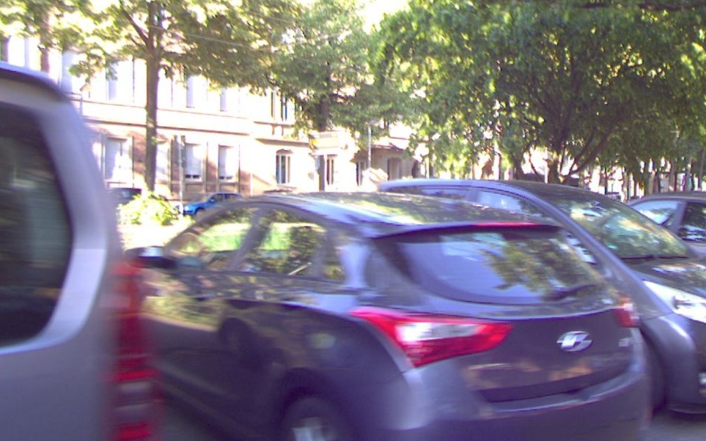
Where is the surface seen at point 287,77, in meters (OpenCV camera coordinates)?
(-2.89, -6.16, 32.55)

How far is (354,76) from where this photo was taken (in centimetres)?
3194

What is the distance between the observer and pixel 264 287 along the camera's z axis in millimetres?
3681

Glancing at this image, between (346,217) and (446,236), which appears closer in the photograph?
(446,236)

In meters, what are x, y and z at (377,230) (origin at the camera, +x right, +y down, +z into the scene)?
(0.11, 0.04, 3.19)

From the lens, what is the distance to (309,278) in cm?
346

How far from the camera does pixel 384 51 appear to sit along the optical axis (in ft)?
57.0

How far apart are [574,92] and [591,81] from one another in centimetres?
139

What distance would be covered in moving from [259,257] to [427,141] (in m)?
12.9

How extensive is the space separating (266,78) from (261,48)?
10041mm

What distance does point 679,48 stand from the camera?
46.7 feet

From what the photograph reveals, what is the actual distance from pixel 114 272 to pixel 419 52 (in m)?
15.5

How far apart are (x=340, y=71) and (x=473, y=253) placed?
2939 cm

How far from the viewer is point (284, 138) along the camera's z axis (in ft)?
147

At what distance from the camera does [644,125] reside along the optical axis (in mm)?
20546

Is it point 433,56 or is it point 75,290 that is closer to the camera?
point 75,290

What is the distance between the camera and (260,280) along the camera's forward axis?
3.74 meters

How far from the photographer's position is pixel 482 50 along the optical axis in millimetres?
14259

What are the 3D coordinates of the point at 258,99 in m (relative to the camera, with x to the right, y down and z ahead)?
(-5.55, -6.87, 43.33)

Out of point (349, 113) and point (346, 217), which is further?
point (349, 113)

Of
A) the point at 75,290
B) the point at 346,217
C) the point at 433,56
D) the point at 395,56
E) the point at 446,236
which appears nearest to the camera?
the point at 75,290

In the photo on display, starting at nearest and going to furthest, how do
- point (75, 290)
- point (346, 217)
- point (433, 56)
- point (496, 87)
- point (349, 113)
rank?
point (75, 290)
point (346, 217)
point (496, 87)
point (433, 56)
point (349, 113)

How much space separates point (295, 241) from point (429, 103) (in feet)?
43.6
